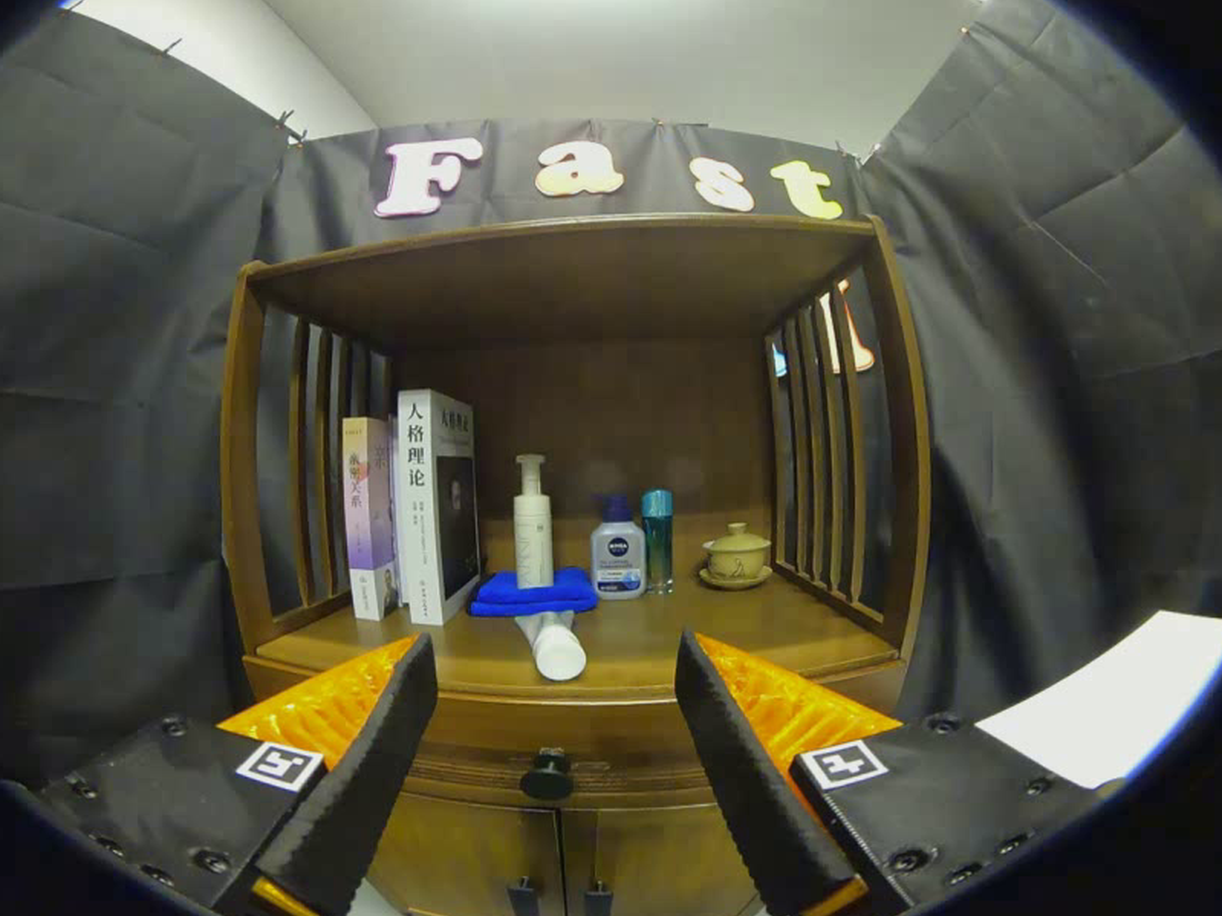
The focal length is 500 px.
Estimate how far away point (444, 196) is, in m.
1.219
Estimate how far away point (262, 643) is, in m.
0.356
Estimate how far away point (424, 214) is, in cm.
120.2
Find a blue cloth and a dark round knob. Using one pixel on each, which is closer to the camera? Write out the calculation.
Blue cloth: pixel (502, 601), depth: about 50.0 cm
Dark round knob: pixel (549, 785), depth: about 27.3 cm
Comparison: 27.3 < 50.0
Answer: dark round knob
